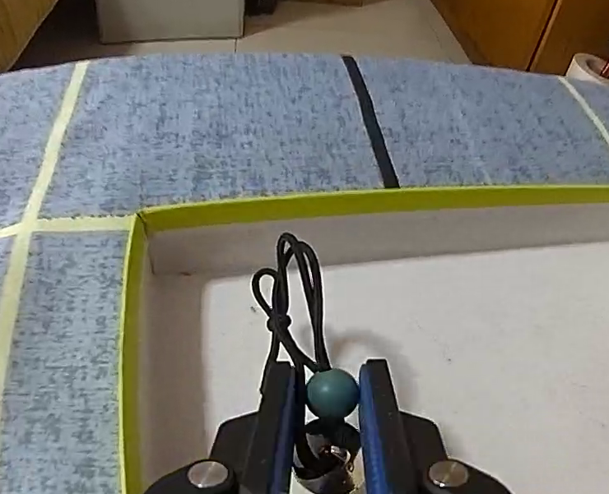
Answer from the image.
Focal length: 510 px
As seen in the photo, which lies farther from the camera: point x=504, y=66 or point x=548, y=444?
point x=504, y=66
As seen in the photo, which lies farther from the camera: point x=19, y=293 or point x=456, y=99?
point x=456, y=99
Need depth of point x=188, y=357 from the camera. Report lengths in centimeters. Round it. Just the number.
16
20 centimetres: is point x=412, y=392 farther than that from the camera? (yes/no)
no
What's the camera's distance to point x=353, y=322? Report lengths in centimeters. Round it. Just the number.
17
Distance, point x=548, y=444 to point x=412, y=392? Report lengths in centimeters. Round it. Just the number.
5
